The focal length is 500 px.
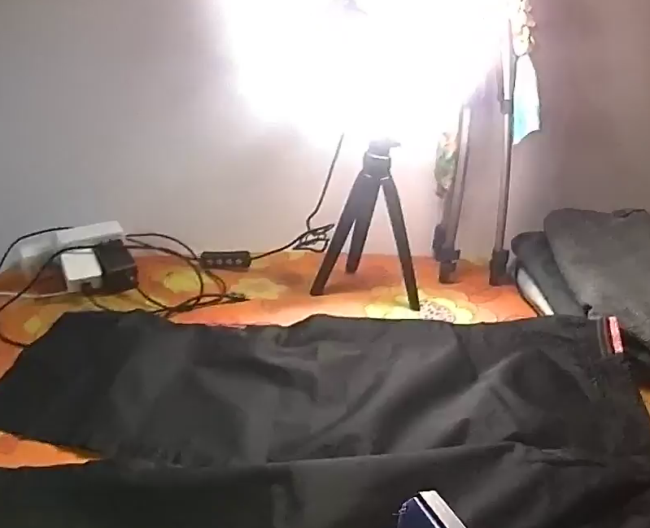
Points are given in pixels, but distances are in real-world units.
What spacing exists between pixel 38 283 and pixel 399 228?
1.556 ft

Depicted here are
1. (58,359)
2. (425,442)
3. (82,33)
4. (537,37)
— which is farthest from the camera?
(537,37)

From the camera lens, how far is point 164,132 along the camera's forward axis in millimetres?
624

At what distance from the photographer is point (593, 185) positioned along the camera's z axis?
2.516 feet

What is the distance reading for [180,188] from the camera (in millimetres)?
658

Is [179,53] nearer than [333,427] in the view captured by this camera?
No

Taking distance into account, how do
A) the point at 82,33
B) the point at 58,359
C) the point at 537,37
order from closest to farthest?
the point at 58,359
the point at 82,33
the point at 537,37

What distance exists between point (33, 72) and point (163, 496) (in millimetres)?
571

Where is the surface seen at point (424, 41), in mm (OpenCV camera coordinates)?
(138, -279, 585)

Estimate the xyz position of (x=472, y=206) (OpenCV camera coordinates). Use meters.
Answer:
(0.220, -0.089, 0.721)

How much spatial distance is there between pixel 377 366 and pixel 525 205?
1.499 feet

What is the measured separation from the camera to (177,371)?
42.9 centimetres

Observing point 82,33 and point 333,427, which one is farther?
point 82,33

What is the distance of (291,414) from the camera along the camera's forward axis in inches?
15.41

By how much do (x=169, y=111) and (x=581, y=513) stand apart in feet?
2.04

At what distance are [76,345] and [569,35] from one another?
814 mm

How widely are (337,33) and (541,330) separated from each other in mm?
399

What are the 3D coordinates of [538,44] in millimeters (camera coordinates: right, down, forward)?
(342, -337, 669)

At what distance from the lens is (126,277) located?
579 millimetres

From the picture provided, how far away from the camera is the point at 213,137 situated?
0.64 metres

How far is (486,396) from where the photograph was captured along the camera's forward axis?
1.344 feet

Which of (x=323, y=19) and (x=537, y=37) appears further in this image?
(x=537, y=37)

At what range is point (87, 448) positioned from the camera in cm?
33.2
